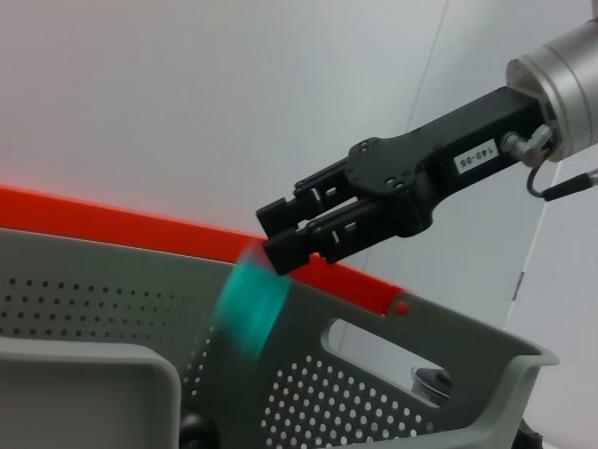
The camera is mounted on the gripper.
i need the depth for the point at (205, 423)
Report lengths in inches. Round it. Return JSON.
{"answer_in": 18}
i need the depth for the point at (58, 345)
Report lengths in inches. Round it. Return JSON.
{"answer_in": 7}
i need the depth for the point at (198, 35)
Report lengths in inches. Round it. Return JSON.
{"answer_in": 19}
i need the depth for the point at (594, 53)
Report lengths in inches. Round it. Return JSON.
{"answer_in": 14}
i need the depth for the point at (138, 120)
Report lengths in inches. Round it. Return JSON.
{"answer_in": 18}
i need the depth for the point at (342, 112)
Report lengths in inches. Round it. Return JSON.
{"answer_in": 23}
